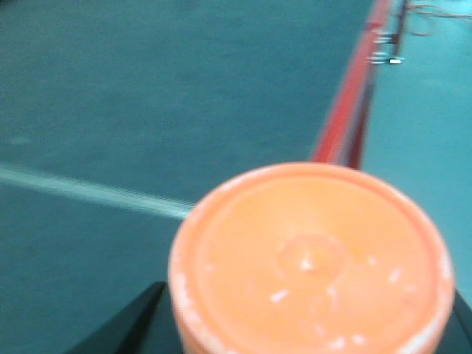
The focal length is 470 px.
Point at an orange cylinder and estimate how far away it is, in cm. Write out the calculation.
Pixel: (310, 274)
Endpoints: (171, 294), (453, 294)
Span in pixels = 453 - 171 = 282 px
Real span ≈ 4.9 cm
Distance from the camera = focal length · real span / span in pixels = 470 · 4.9 / 282 = 8.2 cm
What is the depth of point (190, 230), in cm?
9.1
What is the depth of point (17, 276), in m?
0.505
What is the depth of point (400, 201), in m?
0.097
